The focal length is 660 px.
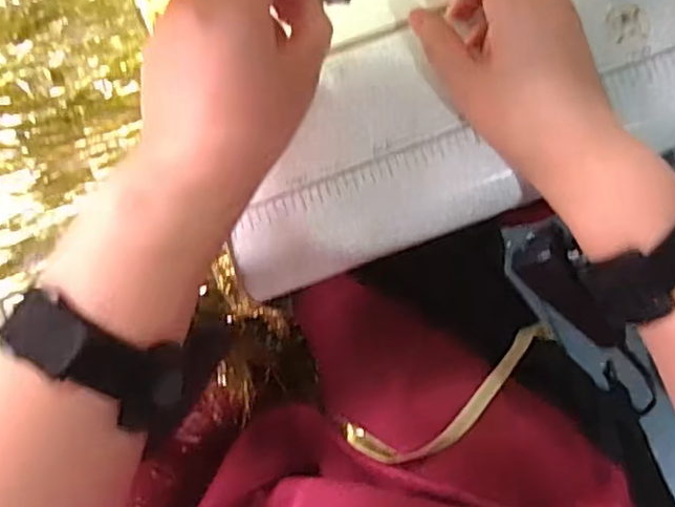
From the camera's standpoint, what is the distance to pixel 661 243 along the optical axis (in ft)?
0.93

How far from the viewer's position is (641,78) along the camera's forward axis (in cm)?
33.7

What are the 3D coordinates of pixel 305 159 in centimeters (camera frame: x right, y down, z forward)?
(-1.7, -5.3, 36.9)

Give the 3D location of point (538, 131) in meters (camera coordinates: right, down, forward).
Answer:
(0.091, -0.055, 0.289)

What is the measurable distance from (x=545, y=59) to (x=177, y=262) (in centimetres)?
18.3

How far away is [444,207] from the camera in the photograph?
1.189 ft

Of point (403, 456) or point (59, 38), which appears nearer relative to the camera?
point (59, 38)

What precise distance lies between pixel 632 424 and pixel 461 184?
0.843ft

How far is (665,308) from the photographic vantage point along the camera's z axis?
29.2 centimetres

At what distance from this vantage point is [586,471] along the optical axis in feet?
1.42

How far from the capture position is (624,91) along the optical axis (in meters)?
0.34

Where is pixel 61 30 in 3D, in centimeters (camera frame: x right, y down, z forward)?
(-15.5, -12.8, 39.2)

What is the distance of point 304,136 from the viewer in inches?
14.57

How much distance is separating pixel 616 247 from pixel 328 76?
0.596ft

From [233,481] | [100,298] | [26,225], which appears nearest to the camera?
[100,298]

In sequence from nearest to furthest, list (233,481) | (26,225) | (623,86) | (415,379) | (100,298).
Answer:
1. (100,298)
2. (623,86)
3. (26,225)
4. (415,379)
5. (233,481)

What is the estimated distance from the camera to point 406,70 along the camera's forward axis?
1.183 feet

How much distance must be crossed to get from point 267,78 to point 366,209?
0.10 m

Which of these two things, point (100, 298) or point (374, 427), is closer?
point (100, 298)

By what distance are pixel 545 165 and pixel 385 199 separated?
9.7cm

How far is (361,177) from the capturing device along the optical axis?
0.36 m

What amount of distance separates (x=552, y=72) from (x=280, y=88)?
125mm

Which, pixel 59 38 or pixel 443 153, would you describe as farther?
pixel 59 38
